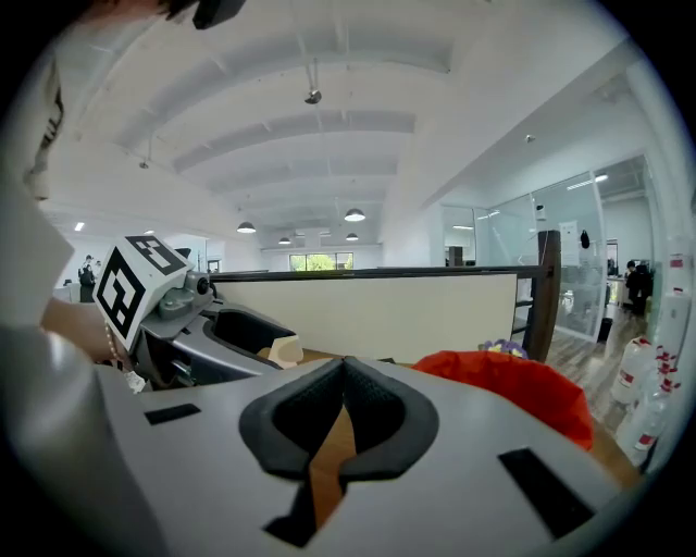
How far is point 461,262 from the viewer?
2040mm

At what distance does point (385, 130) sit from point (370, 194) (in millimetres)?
2168

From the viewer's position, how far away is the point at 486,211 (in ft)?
10.10

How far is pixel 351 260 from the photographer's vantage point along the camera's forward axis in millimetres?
5583

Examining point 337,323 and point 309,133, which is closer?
point 337,323

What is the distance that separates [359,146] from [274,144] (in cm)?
180.2

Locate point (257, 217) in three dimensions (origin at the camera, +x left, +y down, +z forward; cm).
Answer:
(326.5, -216.5, 546.2)

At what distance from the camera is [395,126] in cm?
244.2

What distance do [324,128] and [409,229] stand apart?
2.95 meters

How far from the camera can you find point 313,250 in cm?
561.1

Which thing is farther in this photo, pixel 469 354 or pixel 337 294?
pixel 337 294

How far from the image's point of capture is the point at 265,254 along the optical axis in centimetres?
564.9

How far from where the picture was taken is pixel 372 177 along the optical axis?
400.7 cm

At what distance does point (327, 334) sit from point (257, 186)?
4.97 m

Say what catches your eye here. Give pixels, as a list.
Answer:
- container [511, 386]

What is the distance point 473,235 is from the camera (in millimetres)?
3204

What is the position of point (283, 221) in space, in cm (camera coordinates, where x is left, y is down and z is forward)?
(230.5, -200.6, 570.2)

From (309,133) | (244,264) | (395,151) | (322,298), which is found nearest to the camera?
(322,298)
